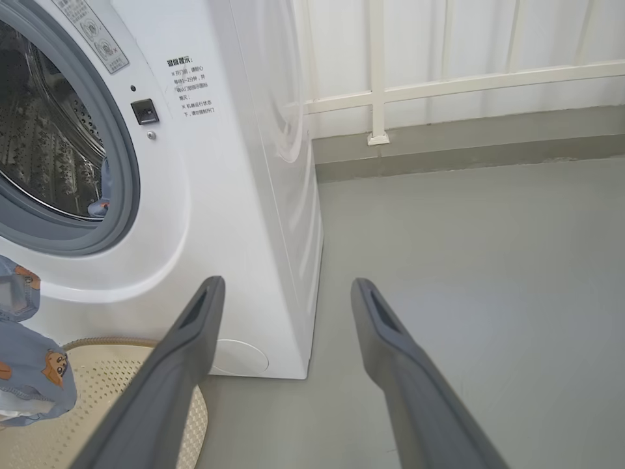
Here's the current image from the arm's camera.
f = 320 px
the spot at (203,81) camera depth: 25.7 centimetres
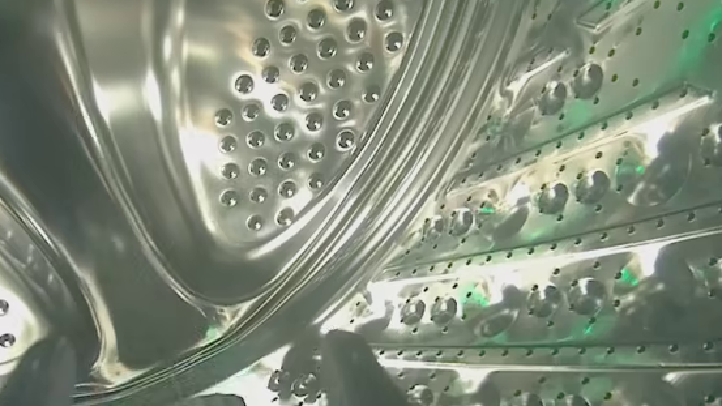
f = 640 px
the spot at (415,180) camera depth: 33.8 centimetres
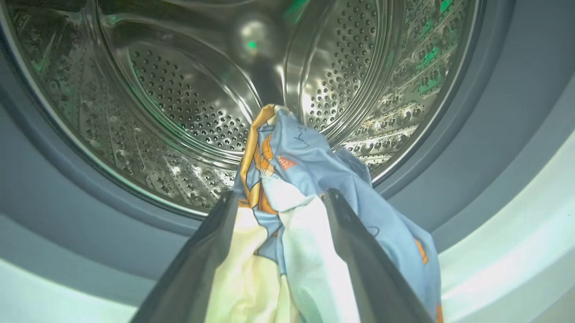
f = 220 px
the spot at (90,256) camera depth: 13.2 centimetres
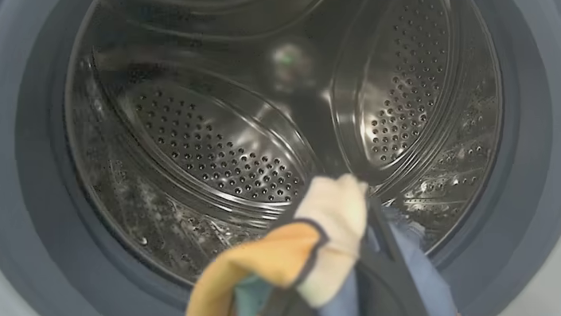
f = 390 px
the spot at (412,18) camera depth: 48.0 centimetres
